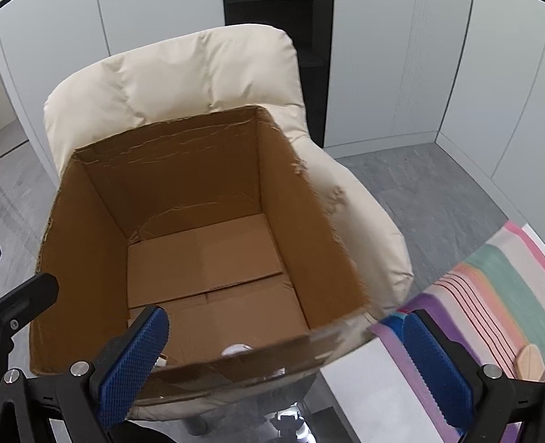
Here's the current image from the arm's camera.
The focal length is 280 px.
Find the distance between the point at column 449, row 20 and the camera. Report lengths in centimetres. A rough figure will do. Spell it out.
Eighty-three centimetres
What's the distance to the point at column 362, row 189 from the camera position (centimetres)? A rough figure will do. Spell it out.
Thirty-nine centimetres
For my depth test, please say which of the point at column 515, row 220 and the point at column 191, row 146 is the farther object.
The point at column 515, row 220
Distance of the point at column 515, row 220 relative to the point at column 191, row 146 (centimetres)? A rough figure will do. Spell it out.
One hundred thirty-nine centimetres
